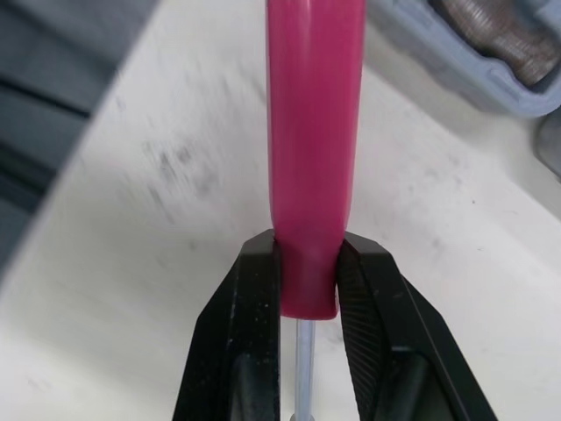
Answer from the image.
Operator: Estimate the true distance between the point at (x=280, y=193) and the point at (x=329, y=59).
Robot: Roughly 0.032 meters.
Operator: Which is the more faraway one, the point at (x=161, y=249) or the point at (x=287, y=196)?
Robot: The point at (x=161, y=249).
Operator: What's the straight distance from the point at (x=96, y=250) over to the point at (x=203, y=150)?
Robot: Roughly 0.059 meters.
